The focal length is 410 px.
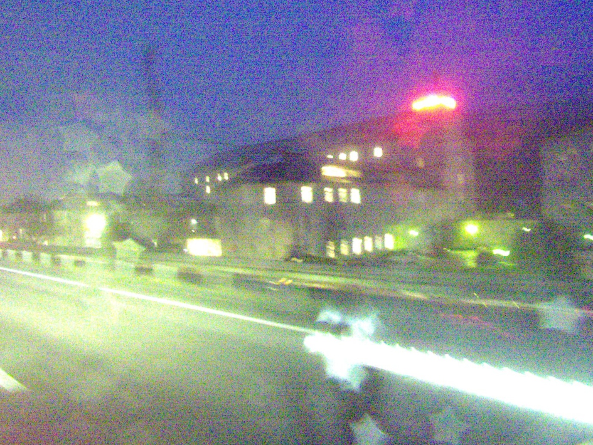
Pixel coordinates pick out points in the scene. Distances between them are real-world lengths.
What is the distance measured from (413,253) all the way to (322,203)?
19641 mm

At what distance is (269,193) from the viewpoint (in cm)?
5083

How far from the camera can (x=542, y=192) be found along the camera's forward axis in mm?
69636

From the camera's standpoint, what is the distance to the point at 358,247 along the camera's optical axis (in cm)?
5939

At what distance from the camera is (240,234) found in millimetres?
53659

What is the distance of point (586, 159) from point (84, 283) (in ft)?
247

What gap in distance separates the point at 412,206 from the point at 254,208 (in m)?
32.4

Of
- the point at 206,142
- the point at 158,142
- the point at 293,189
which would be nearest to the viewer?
the point at 158,142

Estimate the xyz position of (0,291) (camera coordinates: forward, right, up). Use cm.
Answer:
(944, -694, -158)

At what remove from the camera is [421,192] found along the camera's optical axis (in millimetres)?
74895

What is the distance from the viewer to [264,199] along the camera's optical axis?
5060 centimetres

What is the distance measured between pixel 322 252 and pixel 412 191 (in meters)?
27.1

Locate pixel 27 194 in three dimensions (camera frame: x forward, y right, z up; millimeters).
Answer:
(65629, -43863, 4424)

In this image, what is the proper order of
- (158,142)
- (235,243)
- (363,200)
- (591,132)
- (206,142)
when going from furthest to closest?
(591,132)
(363,200)
(235,243)
(206,142)
(158,142)

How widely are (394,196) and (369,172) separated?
672cm

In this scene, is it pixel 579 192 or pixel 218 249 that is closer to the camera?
pixel 218 249

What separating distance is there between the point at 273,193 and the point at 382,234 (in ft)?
73.3

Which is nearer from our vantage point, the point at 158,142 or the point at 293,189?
the point at 158,142

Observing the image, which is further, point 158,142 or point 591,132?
point 591,132

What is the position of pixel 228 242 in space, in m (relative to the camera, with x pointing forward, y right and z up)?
(55.26, -9.08, -2.62)

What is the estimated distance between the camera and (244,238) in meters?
53.1

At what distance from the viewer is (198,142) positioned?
1974 cm

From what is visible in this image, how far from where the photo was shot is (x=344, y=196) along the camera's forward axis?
5697cm
